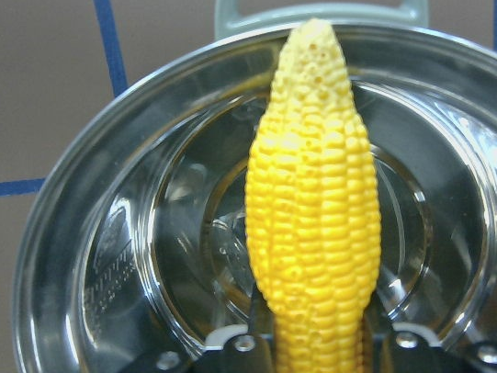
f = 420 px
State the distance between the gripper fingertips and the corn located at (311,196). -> about 50 mm
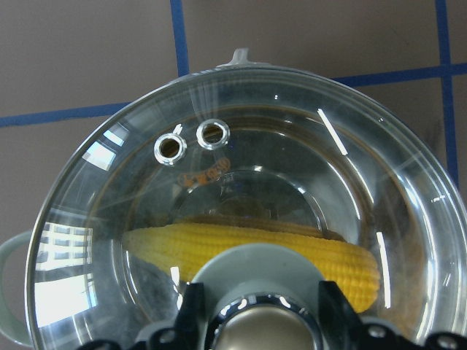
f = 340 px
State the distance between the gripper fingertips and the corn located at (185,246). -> about 85 mm
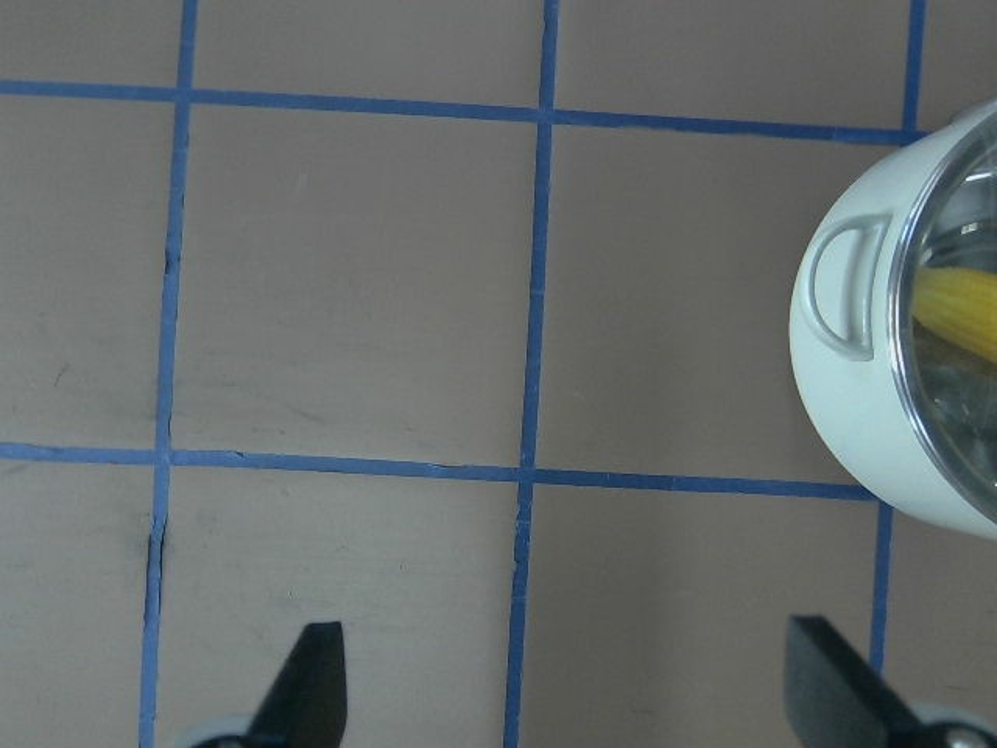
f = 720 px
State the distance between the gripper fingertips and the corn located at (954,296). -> about 351 mm
